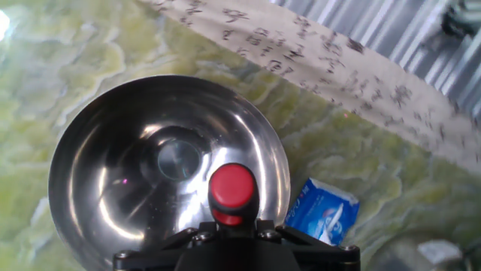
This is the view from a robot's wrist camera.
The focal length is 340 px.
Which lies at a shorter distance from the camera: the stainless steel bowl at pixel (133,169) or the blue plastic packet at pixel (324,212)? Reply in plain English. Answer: The stainless steel bowl is nearer.
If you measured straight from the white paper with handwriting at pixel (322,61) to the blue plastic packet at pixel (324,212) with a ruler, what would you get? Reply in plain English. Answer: ~23.8 cm
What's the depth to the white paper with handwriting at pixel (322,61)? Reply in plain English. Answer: 49.8 cm, roughly.
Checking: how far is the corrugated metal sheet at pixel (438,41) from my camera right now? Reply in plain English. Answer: I'd estimate 55.4 cm.
